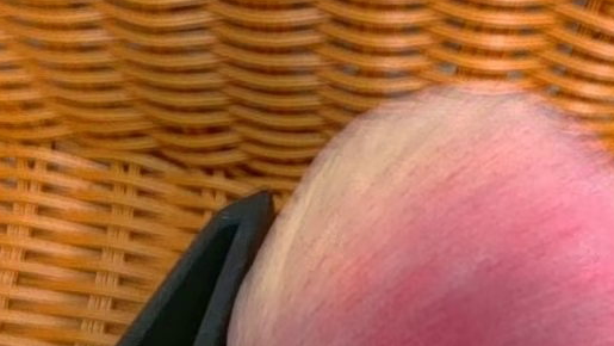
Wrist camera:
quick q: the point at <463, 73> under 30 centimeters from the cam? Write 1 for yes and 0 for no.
1
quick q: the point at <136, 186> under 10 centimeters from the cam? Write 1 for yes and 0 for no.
0
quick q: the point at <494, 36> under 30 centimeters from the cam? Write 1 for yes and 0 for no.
1
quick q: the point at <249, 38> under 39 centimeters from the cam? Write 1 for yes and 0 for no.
1
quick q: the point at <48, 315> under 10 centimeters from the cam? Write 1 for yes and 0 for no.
0
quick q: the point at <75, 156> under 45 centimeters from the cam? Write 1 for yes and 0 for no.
1
